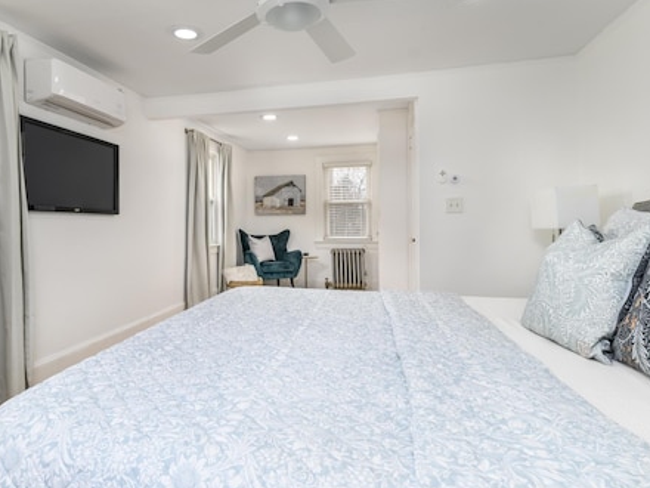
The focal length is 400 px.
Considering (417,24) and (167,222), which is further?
(167,222)

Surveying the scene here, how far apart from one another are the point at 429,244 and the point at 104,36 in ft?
9.13

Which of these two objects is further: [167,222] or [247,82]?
[167,222]

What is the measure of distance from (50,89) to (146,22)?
2.37 feet

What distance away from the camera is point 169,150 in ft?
13.2

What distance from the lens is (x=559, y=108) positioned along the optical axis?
3224 mm

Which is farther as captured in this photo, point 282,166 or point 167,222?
point 282,166

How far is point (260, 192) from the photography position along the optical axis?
6.41 meters

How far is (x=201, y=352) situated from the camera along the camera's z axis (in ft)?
3.99

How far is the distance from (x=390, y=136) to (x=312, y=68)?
4.72 ft

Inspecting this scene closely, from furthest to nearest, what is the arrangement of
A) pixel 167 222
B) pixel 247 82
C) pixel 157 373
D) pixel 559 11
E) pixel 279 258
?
pixel 279 258 > pixel 167 222 > pixel 247 82 > pixel 559 11 > pixel 157 373

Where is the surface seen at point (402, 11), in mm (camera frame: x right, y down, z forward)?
(423, -1325, 2324)

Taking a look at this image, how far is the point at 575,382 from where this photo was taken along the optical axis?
1198mm

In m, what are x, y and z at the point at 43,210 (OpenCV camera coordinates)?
(-1.87, -0.22, 2.41)

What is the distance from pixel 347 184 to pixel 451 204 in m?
3.18

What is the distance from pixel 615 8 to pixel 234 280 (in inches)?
173

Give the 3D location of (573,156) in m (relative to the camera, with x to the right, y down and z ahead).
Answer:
(1.79, -0.66, 3.24)

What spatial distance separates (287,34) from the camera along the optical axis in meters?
2.51

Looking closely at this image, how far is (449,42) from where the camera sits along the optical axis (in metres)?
2.78

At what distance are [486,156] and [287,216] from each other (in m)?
3.65

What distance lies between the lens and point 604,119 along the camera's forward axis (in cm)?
289

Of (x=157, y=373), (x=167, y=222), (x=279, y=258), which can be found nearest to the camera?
(x=157, y=373)

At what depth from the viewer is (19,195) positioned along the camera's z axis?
6.98 feet
